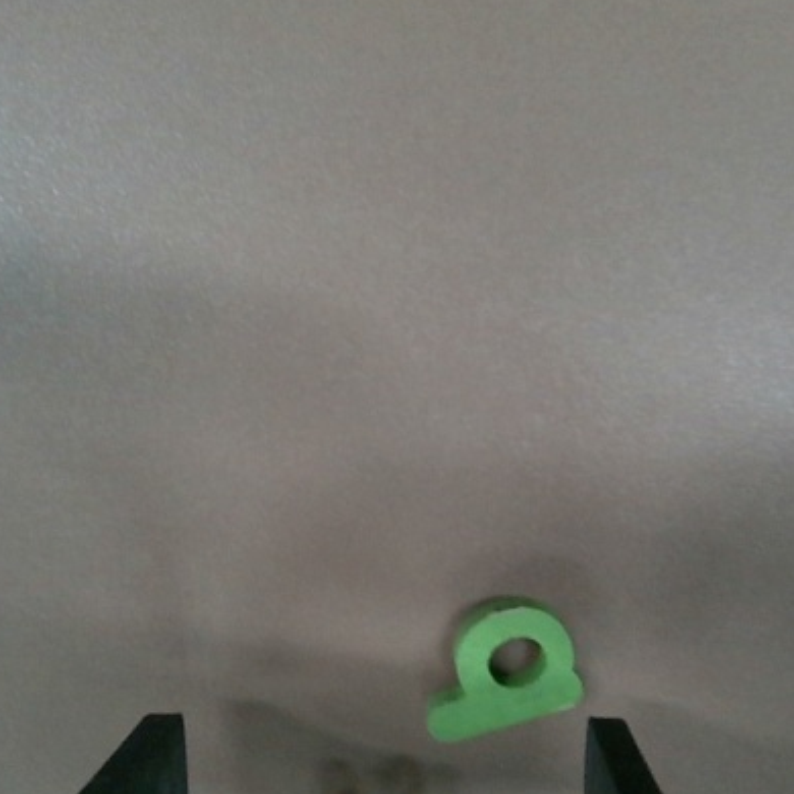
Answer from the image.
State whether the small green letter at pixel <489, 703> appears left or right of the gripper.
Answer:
Right.
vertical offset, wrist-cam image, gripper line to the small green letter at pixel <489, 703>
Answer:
Up 16 mm.
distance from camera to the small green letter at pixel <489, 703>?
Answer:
Approximately 159 mm.
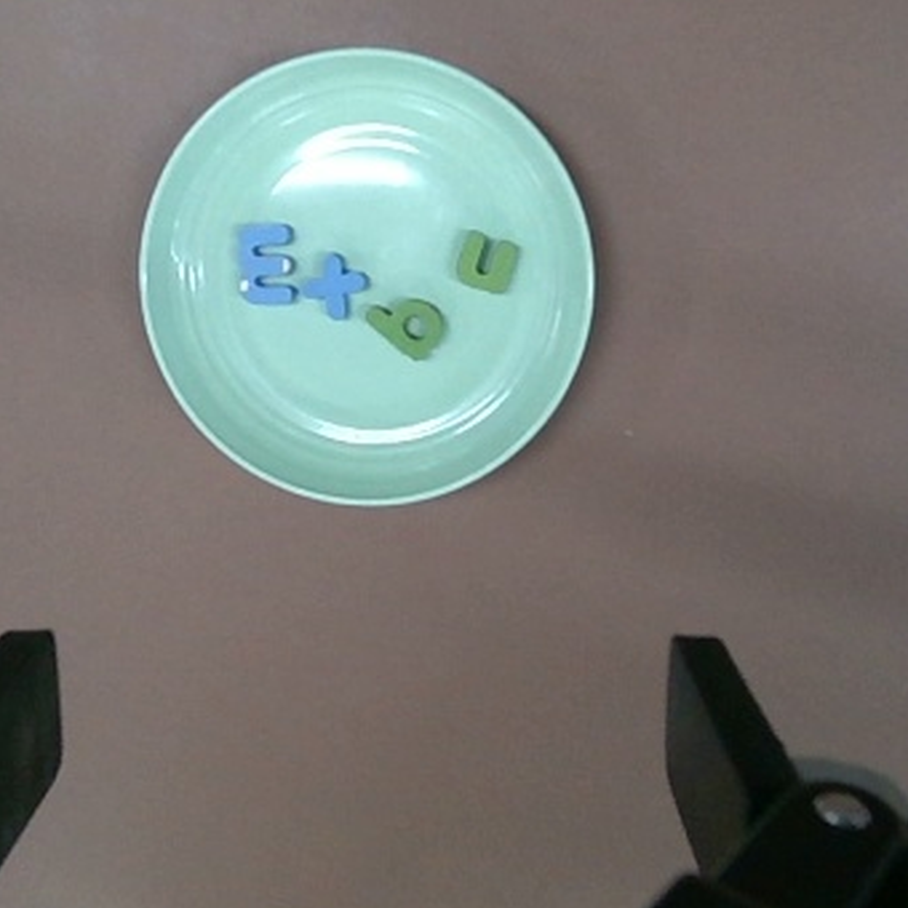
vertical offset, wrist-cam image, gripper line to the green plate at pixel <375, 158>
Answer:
Up 99 mm.
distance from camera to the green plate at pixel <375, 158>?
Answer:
Approximately 458 mm.
